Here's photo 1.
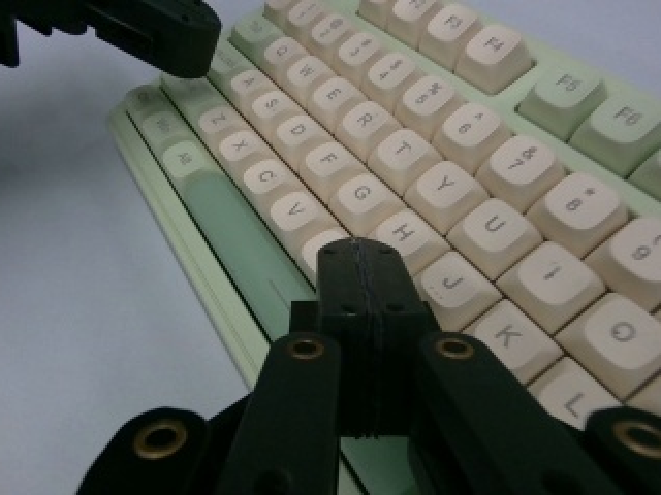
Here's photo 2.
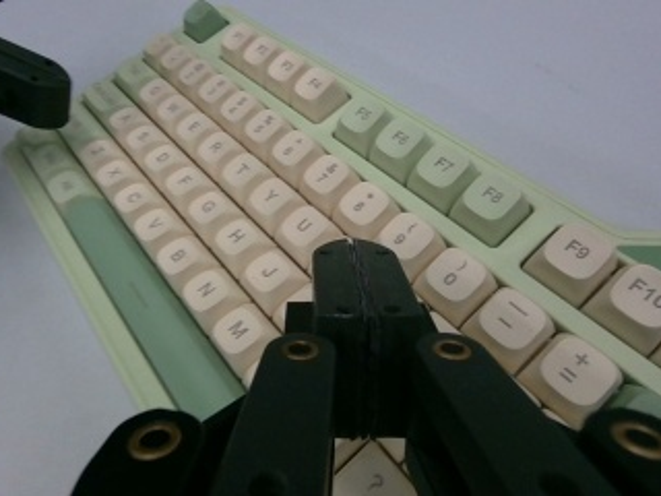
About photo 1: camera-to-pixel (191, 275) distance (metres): 0.14
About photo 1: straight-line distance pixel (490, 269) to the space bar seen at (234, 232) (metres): 0.08
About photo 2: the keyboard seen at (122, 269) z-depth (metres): 0.15
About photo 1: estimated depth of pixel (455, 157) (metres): 0.14
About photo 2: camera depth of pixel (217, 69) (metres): 0.21
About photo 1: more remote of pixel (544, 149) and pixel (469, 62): pixel (469, 62)
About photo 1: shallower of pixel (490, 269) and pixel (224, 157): pixel (490, 269)
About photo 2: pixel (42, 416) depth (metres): 0.16
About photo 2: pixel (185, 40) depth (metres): 0.23
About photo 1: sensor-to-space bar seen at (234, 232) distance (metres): 0.14
